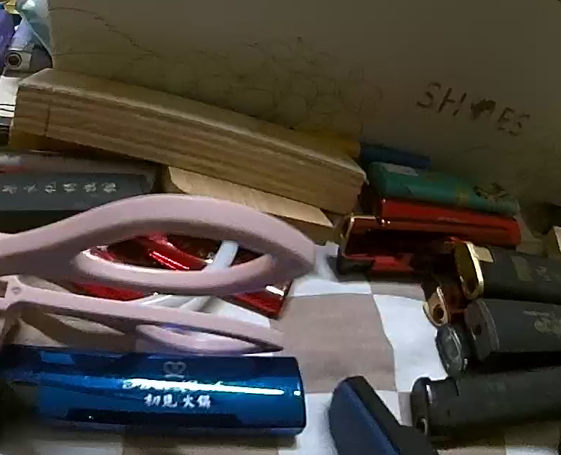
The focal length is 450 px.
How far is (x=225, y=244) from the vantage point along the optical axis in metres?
0.135

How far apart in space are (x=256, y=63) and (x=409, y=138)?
0.254ft

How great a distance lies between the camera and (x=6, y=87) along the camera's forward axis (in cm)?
16.5

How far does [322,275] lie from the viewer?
15.5 centimetres

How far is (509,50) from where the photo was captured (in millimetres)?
160

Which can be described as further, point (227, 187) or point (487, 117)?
point (487, 117)

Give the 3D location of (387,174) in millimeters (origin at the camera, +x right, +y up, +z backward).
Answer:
(44, 22, -178)

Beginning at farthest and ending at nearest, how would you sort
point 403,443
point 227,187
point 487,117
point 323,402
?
1. point 487,117
2. point 227,187
3. point 323,402
4. point 403,443

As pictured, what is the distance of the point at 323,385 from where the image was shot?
0.398 feet

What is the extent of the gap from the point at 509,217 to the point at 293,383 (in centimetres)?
14.4

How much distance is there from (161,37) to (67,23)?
3.5cm

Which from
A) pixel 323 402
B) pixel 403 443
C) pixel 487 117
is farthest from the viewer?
pixel 487 117

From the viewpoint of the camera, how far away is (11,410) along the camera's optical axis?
0.087m

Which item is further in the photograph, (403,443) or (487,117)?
(487,117)

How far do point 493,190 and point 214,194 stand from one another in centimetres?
14.1

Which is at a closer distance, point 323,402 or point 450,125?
point 323,402

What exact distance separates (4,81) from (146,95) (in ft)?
0.275

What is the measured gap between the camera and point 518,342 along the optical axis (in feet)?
0.419

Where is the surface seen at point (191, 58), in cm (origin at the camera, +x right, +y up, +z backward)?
(-3.0, 6.3, -15.4)

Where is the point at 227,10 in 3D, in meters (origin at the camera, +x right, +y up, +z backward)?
(-0.014, 0.076, -0.141)

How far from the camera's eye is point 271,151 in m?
0.147

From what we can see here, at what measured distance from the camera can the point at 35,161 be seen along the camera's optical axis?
134 millimetres

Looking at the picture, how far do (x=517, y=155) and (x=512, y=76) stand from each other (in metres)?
0.048
